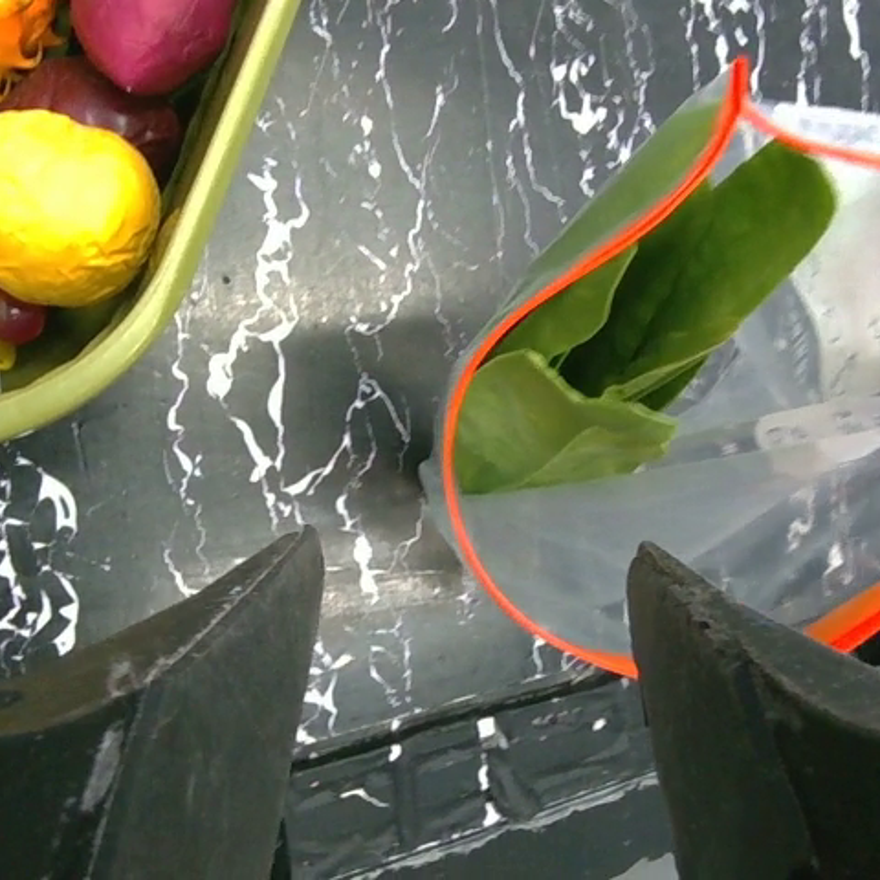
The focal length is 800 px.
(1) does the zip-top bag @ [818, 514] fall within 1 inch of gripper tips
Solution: no
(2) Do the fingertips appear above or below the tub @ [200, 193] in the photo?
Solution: In the photo, the fingertips are below the tub @ [200, 193].
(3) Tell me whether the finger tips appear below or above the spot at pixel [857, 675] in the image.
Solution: In the image, the finger tips are above the spot at pixel [857, 675].
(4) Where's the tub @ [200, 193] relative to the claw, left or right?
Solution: From what I can see, left.
